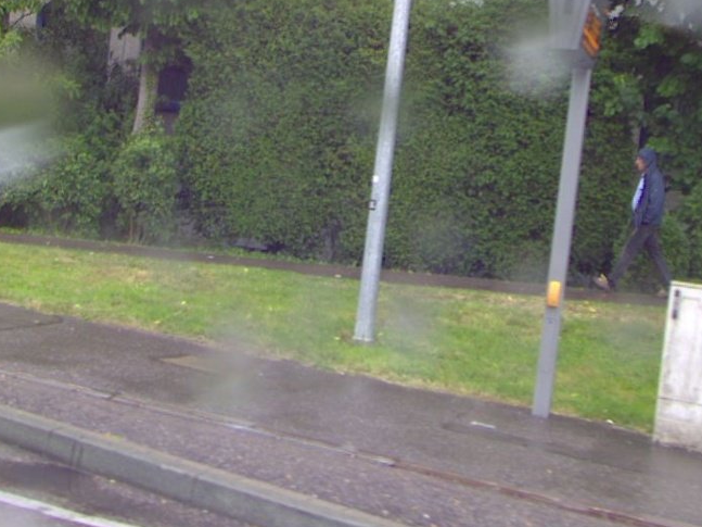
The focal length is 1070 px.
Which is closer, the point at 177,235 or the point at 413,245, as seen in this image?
the point at 413,245

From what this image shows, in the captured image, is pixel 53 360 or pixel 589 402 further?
pixel 589 402

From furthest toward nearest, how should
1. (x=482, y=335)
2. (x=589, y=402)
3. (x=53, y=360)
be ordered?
(x=482, y=335)
(x=589, y=402)
(x=53, y=360)

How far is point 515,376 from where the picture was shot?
32.0 ft

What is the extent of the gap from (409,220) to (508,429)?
23.9 ft

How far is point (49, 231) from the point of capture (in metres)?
16.6

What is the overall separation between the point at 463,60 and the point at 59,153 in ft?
21.1

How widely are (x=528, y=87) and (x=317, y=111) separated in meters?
2.97

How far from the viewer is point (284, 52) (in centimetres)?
1534

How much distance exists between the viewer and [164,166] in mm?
15818

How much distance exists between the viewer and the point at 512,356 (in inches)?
405

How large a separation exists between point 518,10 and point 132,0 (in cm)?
606

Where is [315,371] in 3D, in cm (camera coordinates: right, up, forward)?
(-32, -88, 927)

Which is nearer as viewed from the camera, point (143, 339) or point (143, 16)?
point (143, 339)

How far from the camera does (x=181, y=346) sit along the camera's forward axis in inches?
380

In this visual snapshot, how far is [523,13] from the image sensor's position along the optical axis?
15.0m

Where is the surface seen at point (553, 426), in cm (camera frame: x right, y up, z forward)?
(152, -118, 835)

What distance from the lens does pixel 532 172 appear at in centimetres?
1466

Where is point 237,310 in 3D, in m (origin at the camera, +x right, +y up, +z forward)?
(-1.20, -0.47, 11.19)

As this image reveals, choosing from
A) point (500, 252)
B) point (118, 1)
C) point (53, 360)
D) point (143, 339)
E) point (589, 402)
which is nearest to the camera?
point (53, 360)

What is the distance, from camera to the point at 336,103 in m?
15.3

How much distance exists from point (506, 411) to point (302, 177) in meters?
7.31

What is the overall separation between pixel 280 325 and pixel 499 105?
18.4ft
